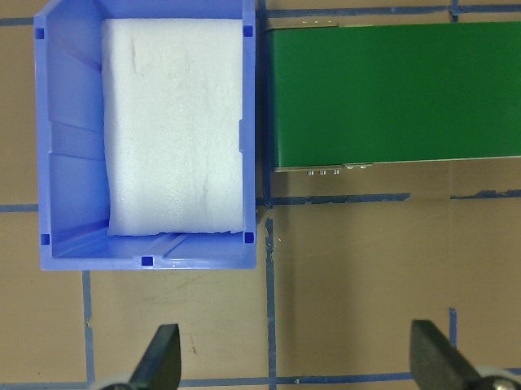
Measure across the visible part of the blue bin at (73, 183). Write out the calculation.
Physical size ≈ 20.1 cm
Opposite edges: (37, 134), (254, 134)
Size in pixels = 254 - 37 = 217 px
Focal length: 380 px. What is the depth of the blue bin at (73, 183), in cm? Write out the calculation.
Distance from the camera = focal length · physical size / size in pixels = 380 · 20.1 / 217 = 35.2 cm
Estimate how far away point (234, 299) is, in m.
0.494
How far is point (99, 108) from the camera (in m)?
0.446
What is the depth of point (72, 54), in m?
0.390
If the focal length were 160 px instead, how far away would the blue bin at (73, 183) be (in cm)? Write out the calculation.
Distance from the camera = focal length · physical size / size in pixels = 160 · 20.1 / 217 = 14.8 cm
